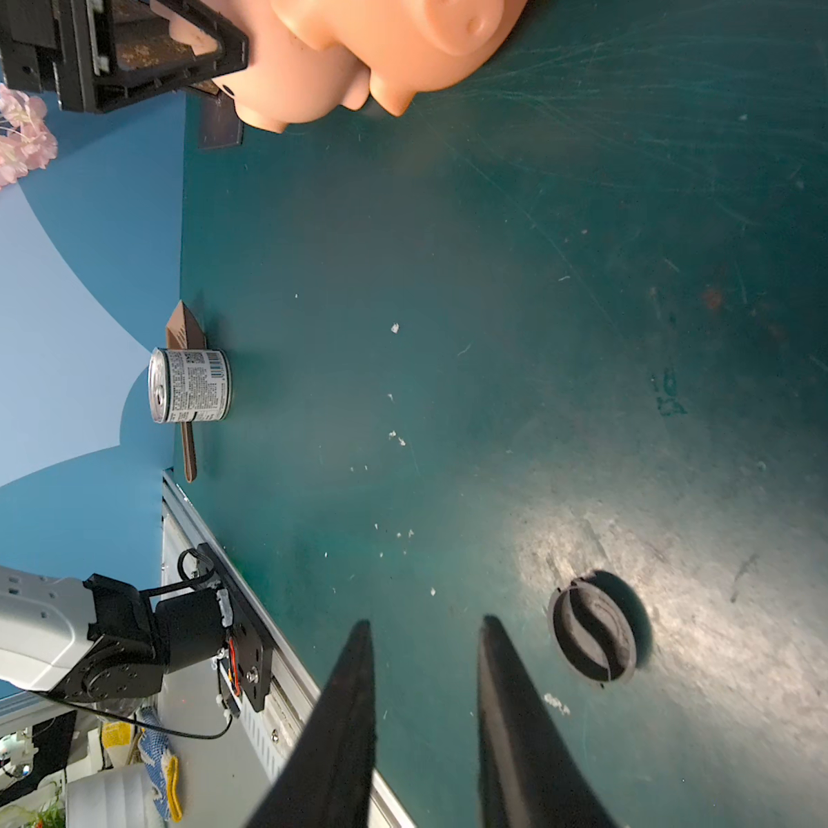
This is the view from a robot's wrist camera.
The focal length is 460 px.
[INFO] the peach piggy bank @ (292,84) left or right of hand: left
[INFO] TCP advance needed to reach the peach piggy bank @ (292,84): 247 mm
[INFO] the peach piggy bank @ (292,84) vertical displacement from gripper boresight, wrist camera: 114 mm up
